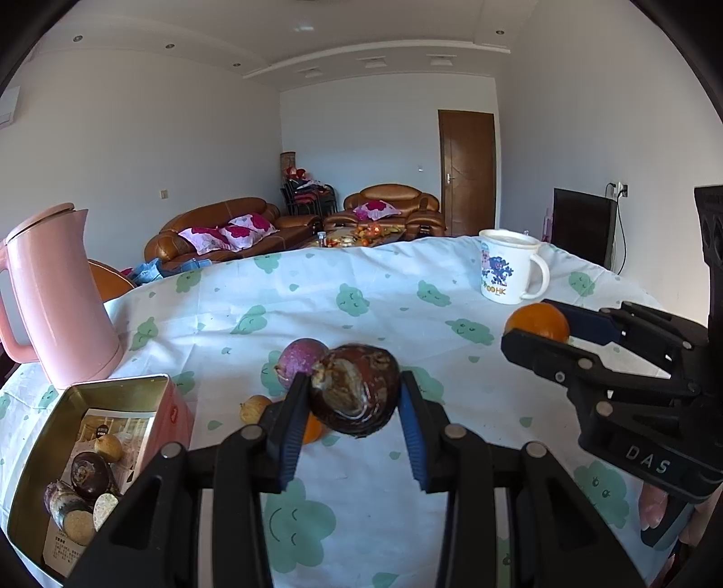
- closer to viewer the spot at <122, 239> vs the spot at <205, 125>: The spot at <122, 239>
- front-most of the spot at <308, 143>, the spot at <149, 453>: The spot at <149, 453>
- camera-to-spot at <237, 146> distance: 3.04 m
- camera range to the spot at <211, 141>: 2.59 m
- the spot at <265, 142> z distance from camera: 3.58 m
